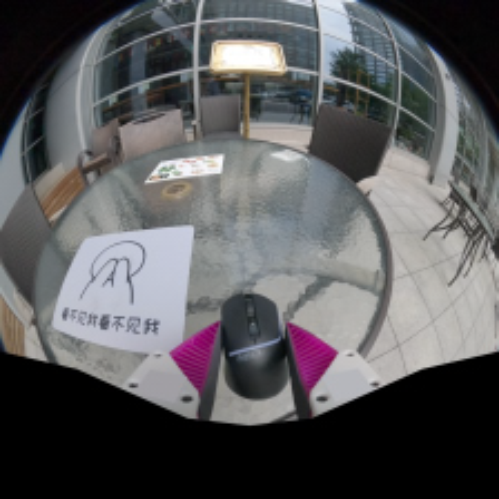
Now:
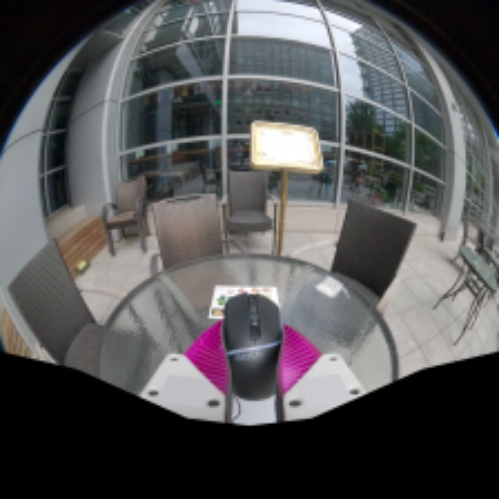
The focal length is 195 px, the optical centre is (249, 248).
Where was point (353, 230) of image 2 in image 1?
[325, 132]
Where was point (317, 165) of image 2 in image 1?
[280, 68]
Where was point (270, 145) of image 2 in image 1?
[231, 56]
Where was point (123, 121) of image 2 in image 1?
[97, 77]
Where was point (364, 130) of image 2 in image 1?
[345, 65]
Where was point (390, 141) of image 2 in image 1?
[374, 79]
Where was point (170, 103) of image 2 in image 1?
[144, 55]
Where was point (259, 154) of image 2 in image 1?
[219, 63]
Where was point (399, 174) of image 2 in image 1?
[384, 110]
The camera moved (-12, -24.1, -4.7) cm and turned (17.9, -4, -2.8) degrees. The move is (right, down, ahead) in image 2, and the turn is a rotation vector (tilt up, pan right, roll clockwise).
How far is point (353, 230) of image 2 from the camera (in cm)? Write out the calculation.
Match in image 1: (325, 132)
Lens distortion: too large to triangulate
Estimated depth ≈ 116.9 cm
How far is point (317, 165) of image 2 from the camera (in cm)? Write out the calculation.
Match in image 1: (280, 68)
Lens distortion: too large to triangulate
Estimated depth ≈ 100.5 cm
